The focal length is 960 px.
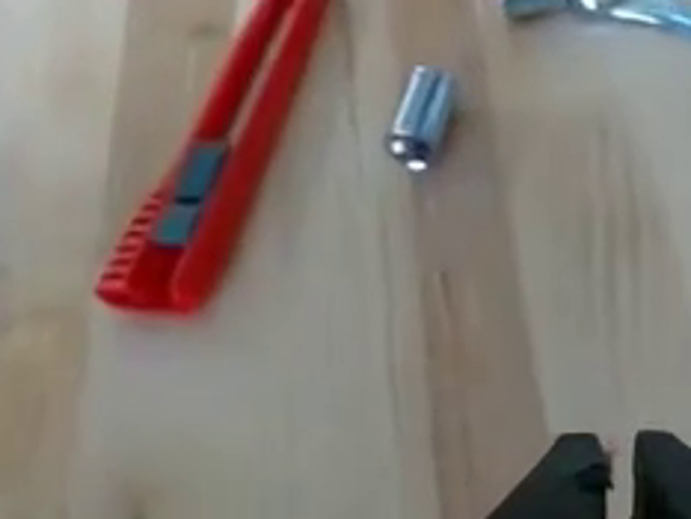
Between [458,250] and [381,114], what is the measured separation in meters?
0.06

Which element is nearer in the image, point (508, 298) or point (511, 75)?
point (508, 298)

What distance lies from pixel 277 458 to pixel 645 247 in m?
0.11

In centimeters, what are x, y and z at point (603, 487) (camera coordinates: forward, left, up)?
(8.8, -2.4, -2.2)

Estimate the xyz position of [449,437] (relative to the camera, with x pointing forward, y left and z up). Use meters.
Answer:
(0.243, -0.027, -0.045)

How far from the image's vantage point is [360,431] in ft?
0.83

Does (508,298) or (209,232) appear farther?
(209,232)

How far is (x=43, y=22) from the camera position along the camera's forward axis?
1.325ft

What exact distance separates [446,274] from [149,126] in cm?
13.0

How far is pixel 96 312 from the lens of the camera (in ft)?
1.01

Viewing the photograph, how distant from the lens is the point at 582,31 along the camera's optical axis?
305 millimetres

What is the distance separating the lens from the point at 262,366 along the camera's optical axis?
27.5cm

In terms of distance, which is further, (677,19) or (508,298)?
(677,19)

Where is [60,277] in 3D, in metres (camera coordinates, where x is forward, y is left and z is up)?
(0.322, 0.086, -0.006)

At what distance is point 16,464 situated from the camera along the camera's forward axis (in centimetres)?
28.7

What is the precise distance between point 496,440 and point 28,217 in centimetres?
18.5

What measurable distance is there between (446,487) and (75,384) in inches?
4.69

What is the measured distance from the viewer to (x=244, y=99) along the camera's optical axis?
0.33m

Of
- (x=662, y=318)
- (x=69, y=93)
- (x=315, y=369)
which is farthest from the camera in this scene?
(x=69, y=93)

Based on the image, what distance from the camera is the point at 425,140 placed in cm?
29.2

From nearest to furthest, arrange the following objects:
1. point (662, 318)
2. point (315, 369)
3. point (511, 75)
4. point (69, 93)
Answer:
point (662, 318), point (315, 369), point (511, 75), point (69, 93)

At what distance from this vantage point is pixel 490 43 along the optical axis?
12.44 inches
